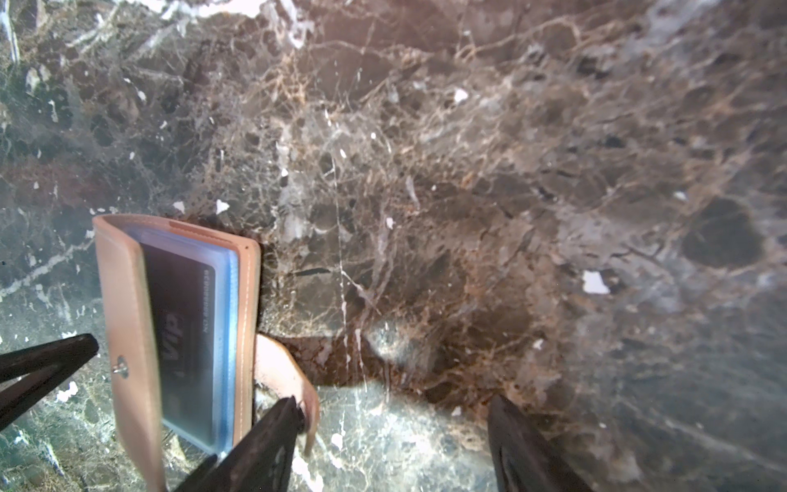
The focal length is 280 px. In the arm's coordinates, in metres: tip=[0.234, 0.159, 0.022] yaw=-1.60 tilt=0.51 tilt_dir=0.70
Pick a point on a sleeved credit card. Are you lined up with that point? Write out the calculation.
Sleeved credit card: pixel (187, 340)
Spot straight below the gripper: (403, 389)
Offset right in the image ≈ -0.096 m
Offset up in the image ≈ 0.010 m
Image right, in the arm's axes = (cos(yaw), sin(yaw)) = (cos(-1.60), sin(-1.60)) = (-0.029, -1.000)
Image up, in the arm's axes = (-sin(yaw), cos(yaw)) = (1.000, -0.029)
Move = offset right · image right + offset up · image up = -0.096 · (-0.029, -1.000) + 0.010 · (1.000, -0.029) = (0.013, 0.096) m
Goal = tip + move = (0.234, 0.159) + (0.013, 0.096) = (0.247, 0.255) m
Length of the move = √(0.013² + 0.096²) = 0.097 m
Lined up (within 0.02 m)? 0.097 ≥ 0.02, so no
